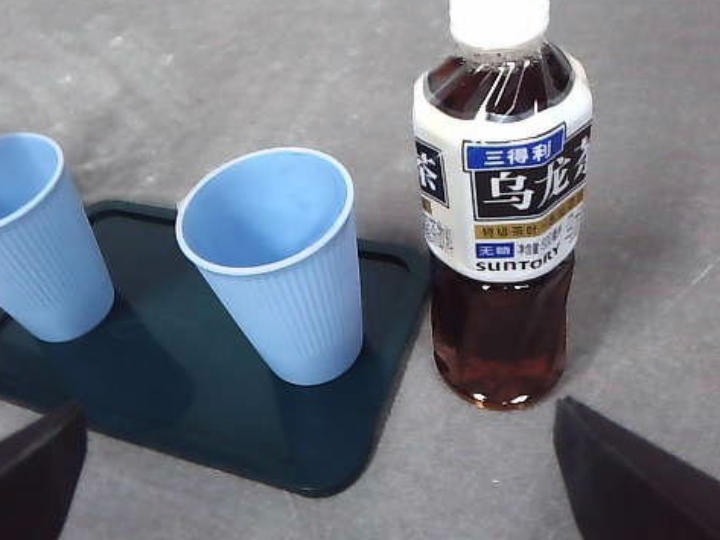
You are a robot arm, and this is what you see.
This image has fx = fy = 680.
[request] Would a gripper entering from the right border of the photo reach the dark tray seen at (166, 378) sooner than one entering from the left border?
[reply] no
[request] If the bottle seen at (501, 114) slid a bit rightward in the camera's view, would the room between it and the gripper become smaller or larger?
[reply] larger
